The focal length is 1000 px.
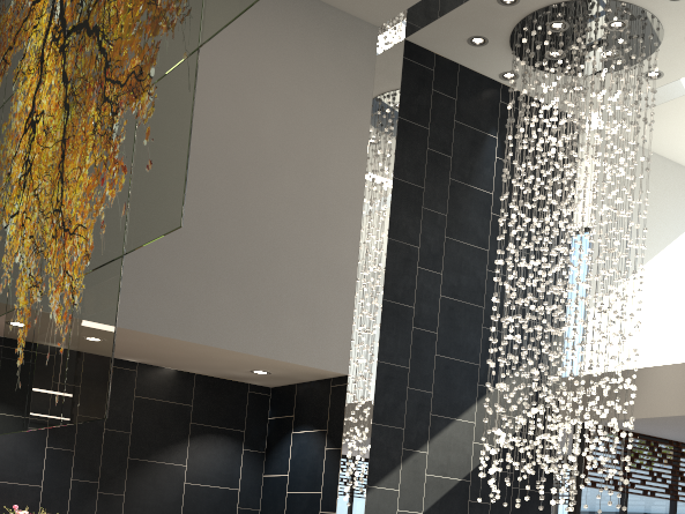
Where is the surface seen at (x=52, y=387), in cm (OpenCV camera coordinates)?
(-113, 50, 384)

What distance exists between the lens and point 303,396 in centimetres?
917

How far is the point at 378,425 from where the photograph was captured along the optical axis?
28.7 ft

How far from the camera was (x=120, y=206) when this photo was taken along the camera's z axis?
3591 mm

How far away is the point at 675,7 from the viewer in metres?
8.89

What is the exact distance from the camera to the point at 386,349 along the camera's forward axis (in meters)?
8.95

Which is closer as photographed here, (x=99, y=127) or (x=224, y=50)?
(x=99, y=127)

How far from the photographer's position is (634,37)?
906cm

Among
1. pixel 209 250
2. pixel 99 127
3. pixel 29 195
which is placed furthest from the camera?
pixel 209 250

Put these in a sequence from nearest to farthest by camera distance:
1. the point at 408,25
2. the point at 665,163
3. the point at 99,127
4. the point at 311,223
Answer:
the point at 99,127, the point at 311,223, the point at 408,25, the point at 665,163

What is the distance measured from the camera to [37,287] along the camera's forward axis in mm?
4230

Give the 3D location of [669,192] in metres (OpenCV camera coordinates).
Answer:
(3.64, -0.68, 11.65)

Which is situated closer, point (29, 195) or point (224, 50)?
point (29, 195)

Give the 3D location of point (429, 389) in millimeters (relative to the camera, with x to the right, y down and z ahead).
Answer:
(799, 1209, 9152)

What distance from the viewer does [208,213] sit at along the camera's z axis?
817cm

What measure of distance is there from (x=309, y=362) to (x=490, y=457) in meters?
2.23

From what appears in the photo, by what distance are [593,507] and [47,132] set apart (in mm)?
7517

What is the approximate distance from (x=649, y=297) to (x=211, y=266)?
540 cm

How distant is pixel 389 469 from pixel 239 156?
9.69 feet

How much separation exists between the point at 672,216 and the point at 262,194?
5.36 meters

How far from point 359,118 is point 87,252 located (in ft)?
18.6

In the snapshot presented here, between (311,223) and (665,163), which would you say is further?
(665,163)

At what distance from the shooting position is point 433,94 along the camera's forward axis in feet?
32.2
